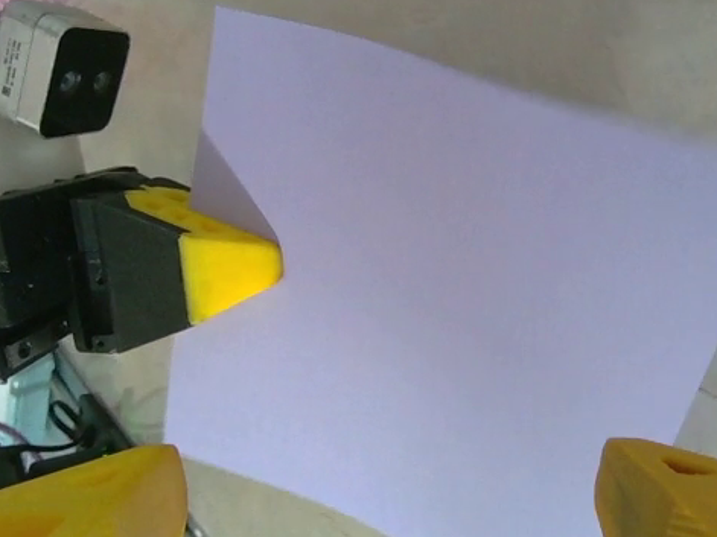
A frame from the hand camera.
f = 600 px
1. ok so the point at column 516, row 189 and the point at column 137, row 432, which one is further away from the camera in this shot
The point at column 137, row 432
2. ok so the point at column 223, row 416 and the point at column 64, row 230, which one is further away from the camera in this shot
The point at column 223, row 416
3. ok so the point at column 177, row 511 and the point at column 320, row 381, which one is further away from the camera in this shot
The point at column 320, row 381
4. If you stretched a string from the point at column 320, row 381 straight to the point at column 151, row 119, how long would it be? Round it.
About 29cm
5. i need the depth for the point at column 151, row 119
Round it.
About 44cm
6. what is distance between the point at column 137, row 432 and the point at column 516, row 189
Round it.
About 40cm
